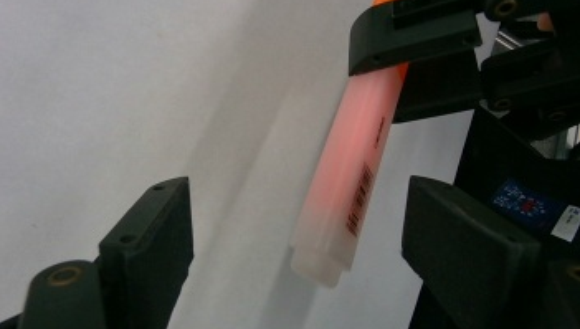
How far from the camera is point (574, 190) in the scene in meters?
0.27

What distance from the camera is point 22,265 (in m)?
0.14

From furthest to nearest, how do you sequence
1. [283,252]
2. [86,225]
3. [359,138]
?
[283,252] → [86,225] → [359,138]

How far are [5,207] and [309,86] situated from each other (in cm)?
15.6

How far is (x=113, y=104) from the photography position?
6.56 inches

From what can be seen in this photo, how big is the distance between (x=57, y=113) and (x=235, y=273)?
0.364 ft

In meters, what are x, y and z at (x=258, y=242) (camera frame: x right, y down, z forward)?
(-0.016, 0.038, 0.175)

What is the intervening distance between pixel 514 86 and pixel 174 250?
0.13 m

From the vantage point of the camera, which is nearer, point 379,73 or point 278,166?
point 379,73

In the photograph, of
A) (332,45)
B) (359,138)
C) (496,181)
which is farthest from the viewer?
(496,181)

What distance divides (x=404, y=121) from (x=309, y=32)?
0.10 meters

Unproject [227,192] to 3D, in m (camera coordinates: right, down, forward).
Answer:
(-0.031, 0.014, 0.175)

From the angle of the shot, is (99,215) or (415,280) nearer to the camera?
(99,215)

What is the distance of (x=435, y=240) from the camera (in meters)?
0.09

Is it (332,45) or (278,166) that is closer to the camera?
(278,166)

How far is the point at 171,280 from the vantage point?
82mm

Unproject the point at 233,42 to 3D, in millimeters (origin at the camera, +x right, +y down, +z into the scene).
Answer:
(-30, -65, 193)

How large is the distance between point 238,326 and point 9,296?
9.7 centimetres

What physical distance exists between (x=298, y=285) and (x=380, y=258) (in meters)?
0.05

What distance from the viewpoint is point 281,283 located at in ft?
0.57

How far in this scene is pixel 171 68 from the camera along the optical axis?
0.18m

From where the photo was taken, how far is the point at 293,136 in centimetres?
19.2

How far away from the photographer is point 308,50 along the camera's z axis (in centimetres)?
20.6
